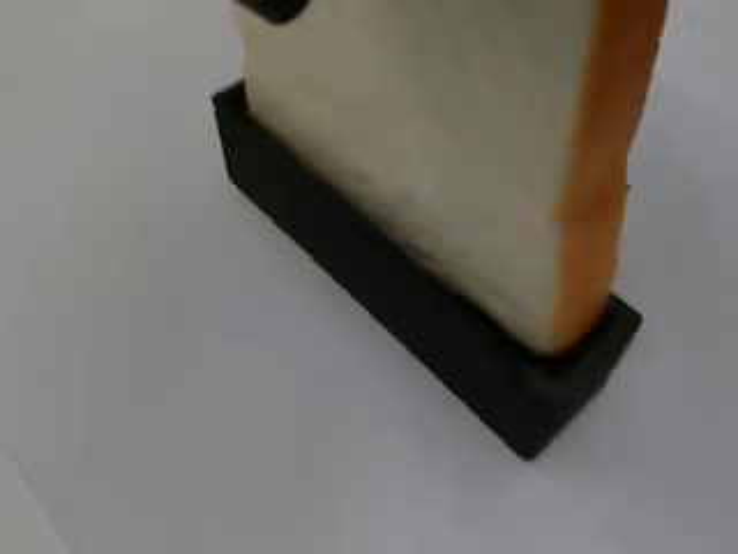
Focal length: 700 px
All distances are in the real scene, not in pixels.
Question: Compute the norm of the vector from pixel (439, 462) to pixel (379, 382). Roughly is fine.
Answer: 0.03 meters

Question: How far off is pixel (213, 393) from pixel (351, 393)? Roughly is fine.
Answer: 0.04 meters

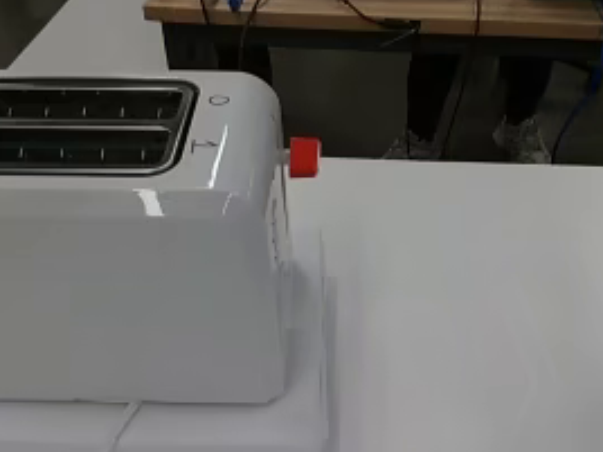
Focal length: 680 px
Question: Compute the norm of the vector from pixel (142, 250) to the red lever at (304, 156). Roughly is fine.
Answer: 0.14 meters

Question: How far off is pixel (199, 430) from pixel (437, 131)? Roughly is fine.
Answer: 1.72 meters

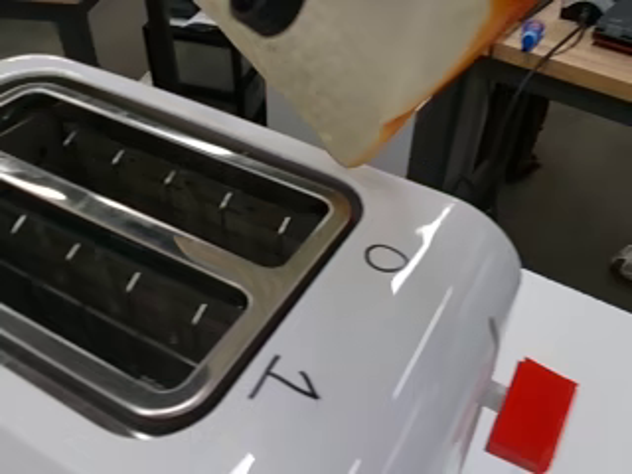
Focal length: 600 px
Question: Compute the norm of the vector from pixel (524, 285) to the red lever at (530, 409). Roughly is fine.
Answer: 0.32 meters

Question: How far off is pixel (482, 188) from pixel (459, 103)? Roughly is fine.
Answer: 0.61 meters

